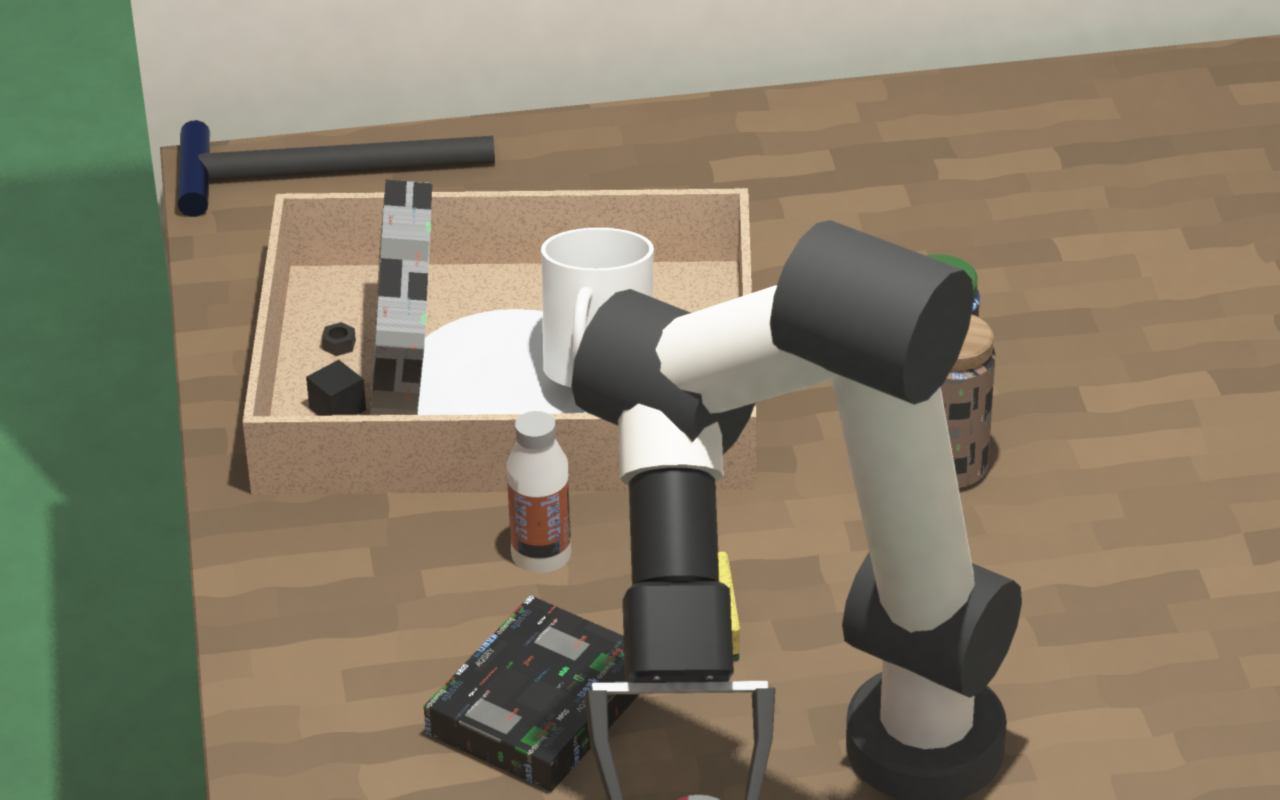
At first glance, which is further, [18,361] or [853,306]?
[18,361]

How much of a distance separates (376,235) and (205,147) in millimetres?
223

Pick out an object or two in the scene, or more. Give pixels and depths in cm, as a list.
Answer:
- nut [338,339]: 281.2 cm
- block [336,391]: 272.9 cm

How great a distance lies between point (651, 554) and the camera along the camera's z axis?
7.151 ft

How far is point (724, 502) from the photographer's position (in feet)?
8.768

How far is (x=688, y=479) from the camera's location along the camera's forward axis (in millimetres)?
2191

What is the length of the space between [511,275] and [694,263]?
157 millimetres

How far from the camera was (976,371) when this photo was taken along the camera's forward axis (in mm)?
2604

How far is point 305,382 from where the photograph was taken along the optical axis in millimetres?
2791

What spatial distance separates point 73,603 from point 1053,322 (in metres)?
1.260

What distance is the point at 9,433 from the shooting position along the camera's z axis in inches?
150.93

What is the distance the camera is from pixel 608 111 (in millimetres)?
3087

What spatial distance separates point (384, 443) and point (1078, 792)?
0.614m

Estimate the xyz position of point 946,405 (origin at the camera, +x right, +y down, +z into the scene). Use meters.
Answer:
(0.237, 0.004, 2.618)

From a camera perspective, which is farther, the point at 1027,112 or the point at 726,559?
the point at 1027,112

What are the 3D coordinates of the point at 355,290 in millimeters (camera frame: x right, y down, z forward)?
(-242, -93, 2884)

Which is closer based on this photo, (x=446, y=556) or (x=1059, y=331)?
(x=446, y=556)

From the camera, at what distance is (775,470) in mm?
2701
